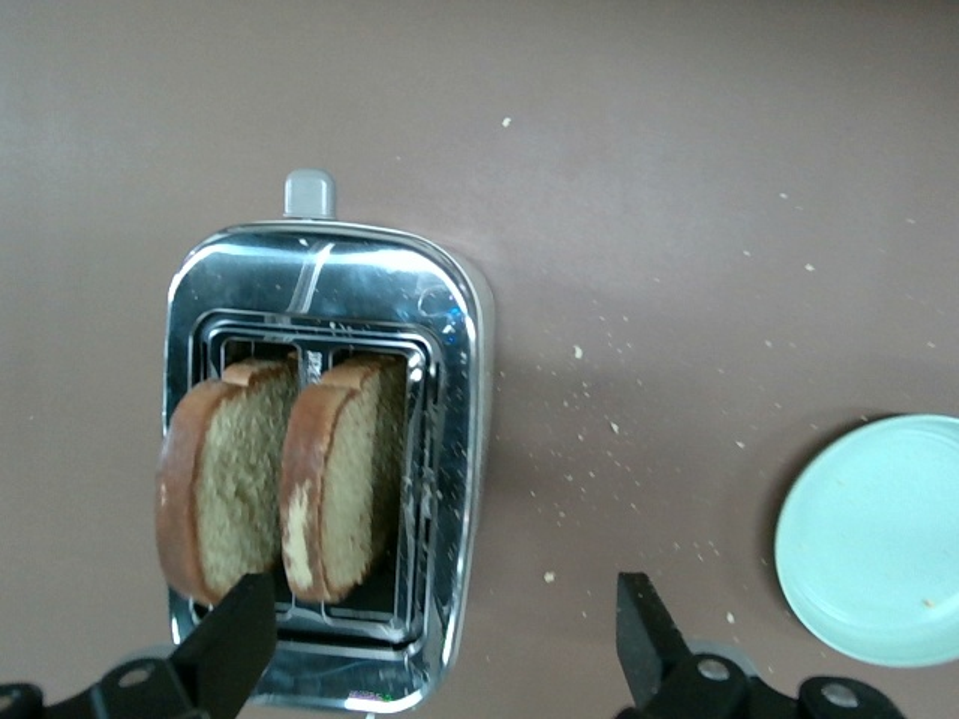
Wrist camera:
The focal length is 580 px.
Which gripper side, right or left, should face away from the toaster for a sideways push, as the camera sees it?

right

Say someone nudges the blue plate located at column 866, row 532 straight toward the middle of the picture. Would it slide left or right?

left

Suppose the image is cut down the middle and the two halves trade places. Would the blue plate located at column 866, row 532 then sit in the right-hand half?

no

